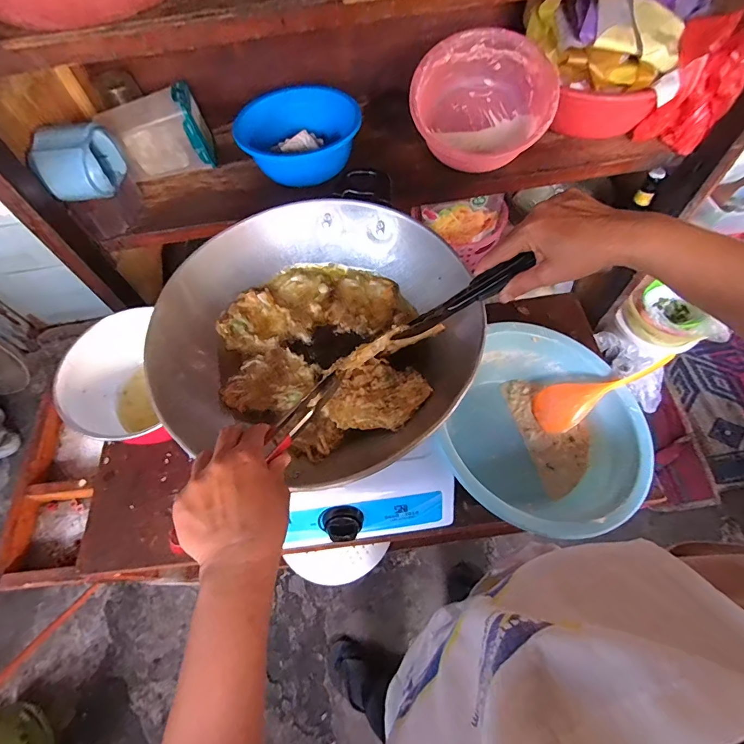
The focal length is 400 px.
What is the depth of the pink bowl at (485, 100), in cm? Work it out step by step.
Opposite edges: (409, 100), (559, 100)
Physical size ~ 26.6 cm
Apparent size = 559 - 409 = 150 px
Depth = focal length * physical size / apparent size = 400 * 26.6 / 150 = 70.9 cm
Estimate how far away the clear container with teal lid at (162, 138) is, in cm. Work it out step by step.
Opposite edges: (94, 122), (187, 84)
Physical size ~ 18.5 cm
Apparent size = sqrt((187 - 94)**2 + (122 - 84)**2) = 100 px
Depth = focal length * physical size / apparent size = 400 * 18.5 / 100 = 74.0 cm
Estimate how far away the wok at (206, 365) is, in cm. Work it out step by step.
Opposite edges: (145, 343), (484, 343)
Physical size ~ 41.3 cm
Apparent size = 484 - 145 = 339 px
Depth = focal length * physical size / apparent size = 400 * 41.3 / 339 = 48.7 cm
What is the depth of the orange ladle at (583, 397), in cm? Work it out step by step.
Opposite edges: (537, 423), (675, 354)
Physical size ~ 21.7 cm
Apparent size = sqrt((675 - 537)**2 + (423 - 354)**2) = 154 px
Depth = focal length * physical size / apparent size = 400 * 21.7 / 154 = 56.4 cm
